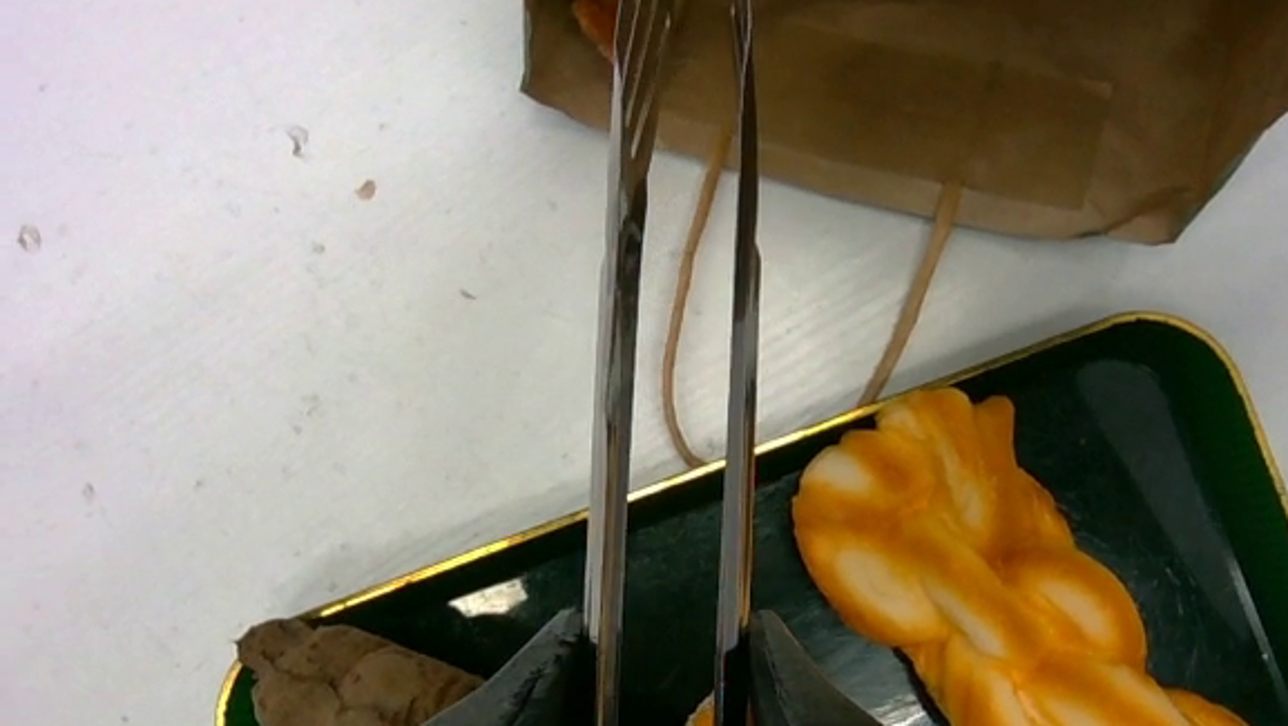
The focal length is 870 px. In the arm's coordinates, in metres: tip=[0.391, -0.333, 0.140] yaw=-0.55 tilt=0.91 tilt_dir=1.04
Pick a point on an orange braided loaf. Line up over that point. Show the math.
Orange braided loaf: pixel (945, 555)
Going straight down, the gripper lands at: (704, 588)
Offset right in the picture ≈ 0.067 m
Offset up in the picture ≈ 0.012 m
Picture right, in the arm's axes = (cos(yaw), sin(yaw)) = (cos(-0.55), sin(-0.55)) = (0.853, -0.523)
Picture up, in the arm's axes = (-sin(yaw), cos(yaw)) = (0.523, 0.853)
Move = offset right × picture right + offset up × picture up = 0.067 × (0.853, -0.523) + 0.012 × (0.523, 0.853) = (0.063, -0.025) m
Target = tip + move = (0.391, -0.333) + (0.063, -0.025) = (0.454, -0.358) m
Distance to move = √(0.063² + (-0.025)²) = 0.068 m
Lined up before the move (within 0.02 m)? 0.068 ≥ 0.02, so no
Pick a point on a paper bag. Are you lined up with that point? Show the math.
Paper bag: pixel (1088, 90)
Going straight down, the gripper lands at: (704, 588)
Offset right in the picture ≈ 0.121 m
Offset up in the picture ≈ 0.157 m
Picture right, in the arm's axes = (cos(yaw), sin(yaw)) = (cos(-0.55), sin(-0.55)) = (0.853, -0.523)
Picture up, in the arm's axes = (-sin(yaw), cos(yaw)) = (0.523, 0.853)
Move = offset right × picture right + offset up × picture up = 0.121 × (0.853, -0.523) + 0.157 × (0.523, 0.853) = (0.185, 0.071) m
Target = tip + move = (0.391, -0.333) + (0.185, 0.071) = (0.576, -0.262) m
Distance to move = √(0.185² + 0.071²) = 0.198 m
Lined up (within 0.02 m)? 0.198 ≥ 0.02, so no
